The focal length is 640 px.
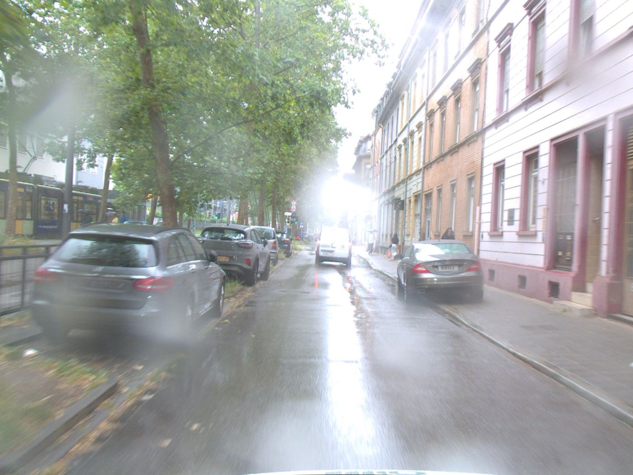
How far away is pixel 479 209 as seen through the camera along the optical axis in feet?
66.6

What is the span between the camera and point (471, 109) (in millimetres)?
22567

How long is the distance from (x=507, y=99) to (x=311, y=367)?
13997 mm

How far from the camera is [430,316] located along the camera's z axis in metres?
12.1

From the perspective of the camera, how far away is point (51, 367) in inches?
258

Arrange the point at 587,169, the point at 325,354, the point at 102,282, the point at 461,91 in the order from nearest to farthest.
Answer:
the point at 102,282, the point at 325,354, the point at 587,169, the point at 461,91

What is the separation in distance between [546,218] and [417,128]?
69.0ft

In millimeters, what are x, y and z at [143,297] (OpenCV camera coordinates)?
(-1958, 644, 7343)

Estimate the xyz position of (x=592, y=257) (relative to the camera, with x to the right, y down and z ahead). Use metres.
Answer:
(5.48, 0.37, 12.48)

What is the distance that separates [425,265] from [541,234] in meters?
2.93

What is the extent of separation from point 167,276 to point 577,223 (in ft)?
28.6

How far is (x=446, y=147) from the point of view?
26828 mm

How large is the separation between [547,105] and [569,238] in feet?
10.3

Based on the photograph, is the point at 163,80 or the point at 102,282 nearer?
the point at 102,282

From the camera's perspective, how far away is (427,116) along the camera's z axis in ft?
103

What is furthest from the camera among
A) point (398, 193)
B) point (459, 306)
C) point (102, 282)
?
point (398, 193)

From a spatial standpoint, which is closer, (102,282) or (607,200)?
(102,282)

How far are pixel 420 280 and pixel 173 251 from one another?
785 centimetres

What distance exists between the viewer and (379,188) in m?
56.2

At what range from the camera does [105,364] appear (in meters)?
7.24

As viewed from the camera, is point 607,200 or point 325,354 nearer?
point 325,354

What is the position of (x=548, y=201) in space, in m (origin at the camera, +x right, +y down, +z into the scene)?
(5.30, -0.78, 14.39)

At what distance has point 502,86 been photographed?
19.0 metres
